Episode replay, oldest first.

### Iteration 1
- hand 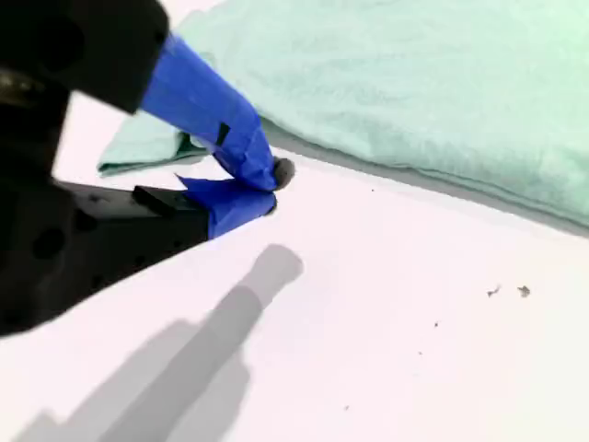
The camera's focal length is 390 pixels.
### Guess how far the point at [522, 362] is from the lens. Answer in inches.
It's about 4.3 in away.

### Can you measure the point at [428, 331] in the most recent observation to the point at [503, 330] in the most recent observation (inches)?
~0.8 in


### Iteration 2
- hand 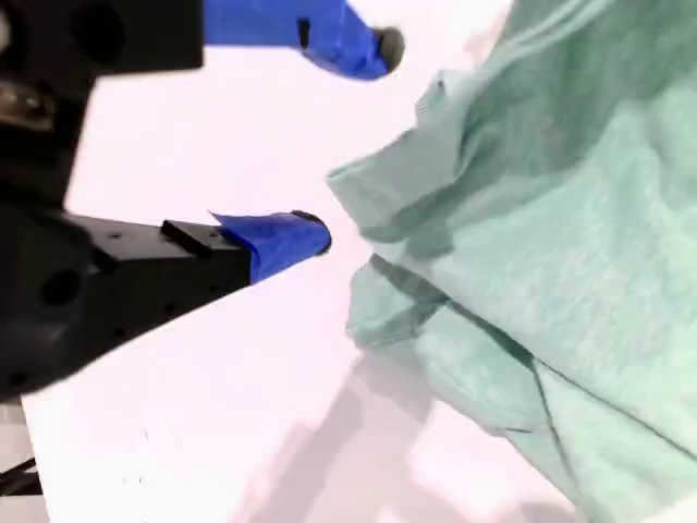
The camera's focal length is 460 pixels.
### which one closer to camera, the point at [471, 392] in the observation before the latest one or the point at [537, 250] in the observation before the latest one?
The point at [471, 392] in the observation before the latest one is the nearer one.

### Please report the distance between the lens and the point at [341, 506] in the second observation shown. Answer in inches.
Its depth is about 7.5 in.

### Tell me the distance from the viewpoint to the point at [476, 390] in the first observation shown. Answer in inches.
Estimated at 4.2 in.

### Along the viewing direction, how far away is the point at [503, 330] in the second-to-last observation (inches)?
4.5 in from the camera.

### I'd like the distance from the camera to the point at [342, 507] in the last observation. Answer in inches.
Approximately 7.5 in.

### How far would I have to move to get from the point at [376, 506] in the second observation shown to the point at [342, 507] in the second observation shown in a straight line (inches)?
About 0.7 in apart.

